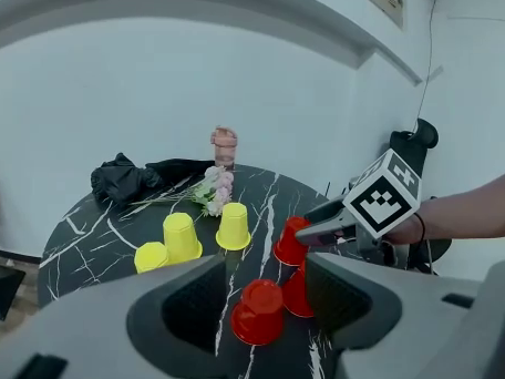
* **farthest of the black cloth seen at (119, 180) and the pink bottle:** The pink bottle
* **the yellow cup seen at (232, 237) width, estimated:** 5.4 cm
